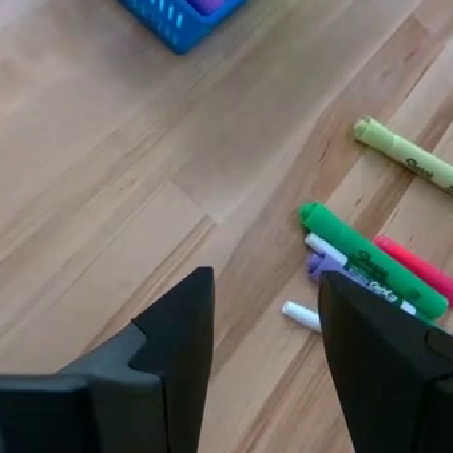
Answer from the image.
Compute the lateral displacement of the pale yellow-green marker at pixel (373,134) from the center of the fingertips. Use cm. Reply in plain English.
The horizontal offset in the image from the tool tip to the pale yellow-green marker at pixel (373,134) is 9.1 centimeters to the right.
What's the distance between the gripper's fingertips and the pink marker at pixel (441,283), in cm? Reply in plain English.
Measured at the fingertips, my distance to the pink marker at pixel (441,283) is 24.4 centimeters.
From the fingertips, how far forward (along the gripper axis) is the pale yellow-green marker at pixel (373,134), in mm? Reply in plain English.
Moving straight along its axis, the tool tip reaches the level of the pale yellow-green marker at pixel (373,134) after 226 millimeters.
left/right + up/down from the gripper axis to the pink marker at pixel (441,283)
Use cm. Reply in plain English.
The alignment correction needed for the pink marker at pixel (441,283) in the gripper's own frame is 13.7 centimeters to the right and 9.6 centimeters down.
